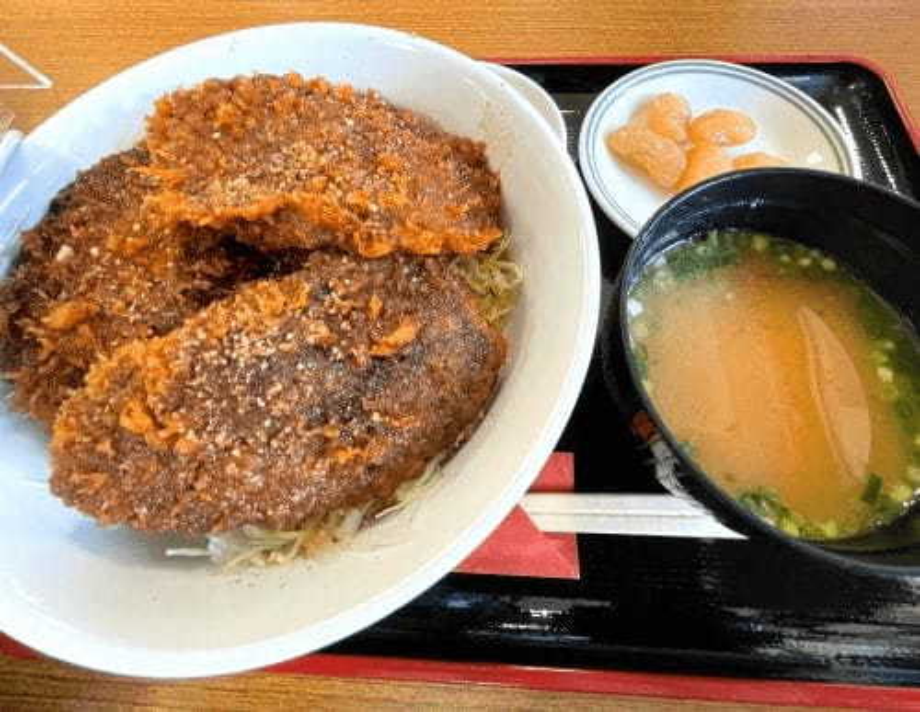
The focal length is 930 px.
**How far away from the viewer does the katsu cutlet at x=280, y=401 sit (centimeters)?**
I'd say 24.1 centimeters.

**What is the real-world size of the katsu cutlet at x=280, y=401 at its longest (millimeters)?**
Maybe 122 millimeters.

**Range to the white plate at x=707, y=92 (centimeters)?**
Estimated at 38.4 centimeters.

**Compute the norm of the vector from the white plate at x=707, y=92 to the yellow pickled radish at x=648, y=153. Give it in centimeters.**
approx 5.1 centimeters

